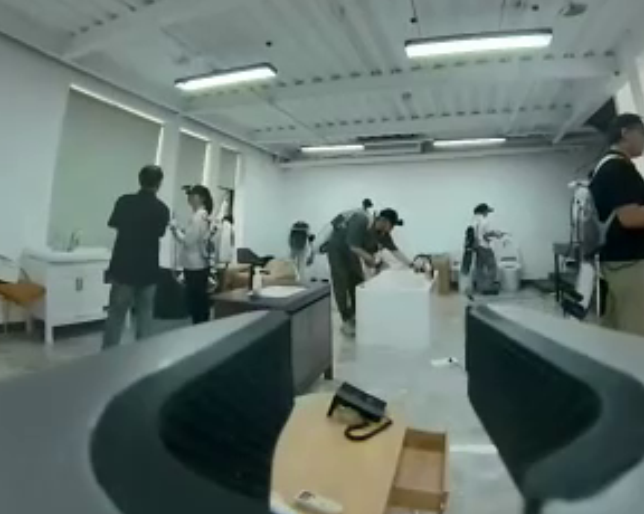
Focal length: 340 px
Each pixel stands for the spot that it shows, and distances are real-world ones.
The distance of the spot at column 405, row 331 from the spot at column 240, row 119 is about 3.65 metres.
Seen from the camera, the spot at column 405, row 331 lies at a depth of 3.28 metres.
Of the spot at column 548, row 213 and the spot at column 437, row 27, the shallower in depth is the spot at column 437, row 27.
